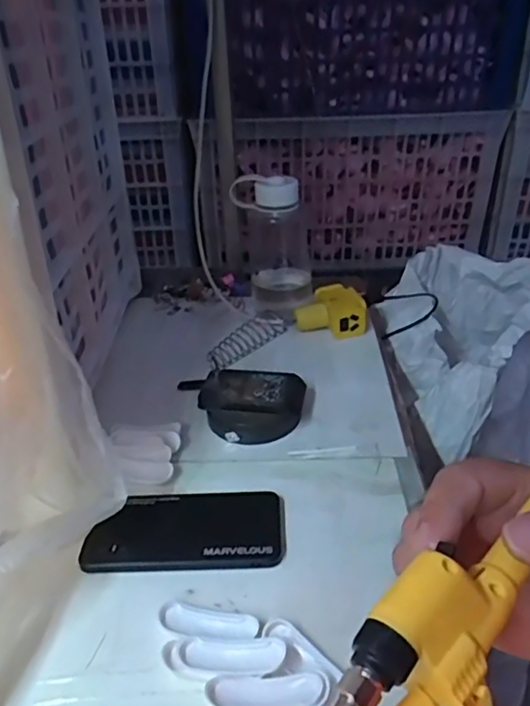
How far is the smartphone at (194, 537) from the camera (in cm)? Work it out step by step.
Edges: (86, 536), (285, 529)
Actual size across the view ≈ 16.5 cm
Size in the image = √((285 - 86)² + (536 - 529)²) = 199 px
Focal length ≈ 570 px
Distance = focal length × actual size / size in the image = 570 × 16.5 / 199 = 47.3 cm
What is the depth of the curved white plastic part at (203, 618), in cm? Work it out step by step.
Edges: (160, 614), (258, 631)
Actual size across the view ≈ 7.0 cm
Size in the image = √((258 - 160)² + (631 - 614)²) = 99 px
Distance = focal length × actual size / size in the image = 570 × 7.0 / 99 = 40.3 cm
